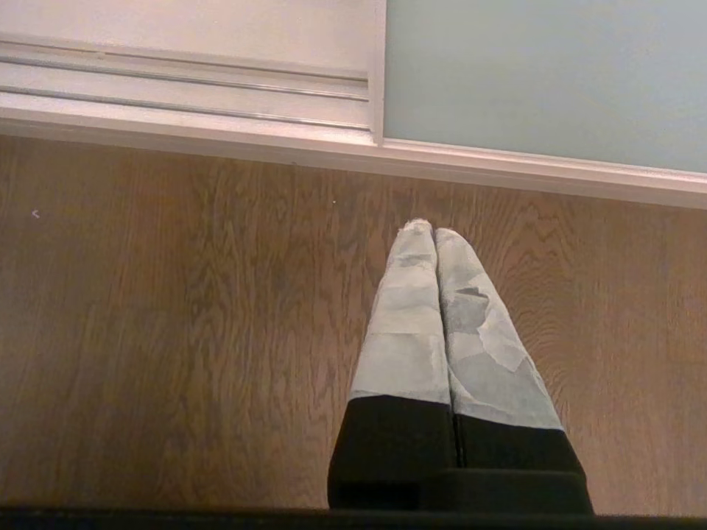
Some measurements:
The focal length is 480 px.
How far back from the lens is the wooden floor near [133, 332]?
25.9 inches
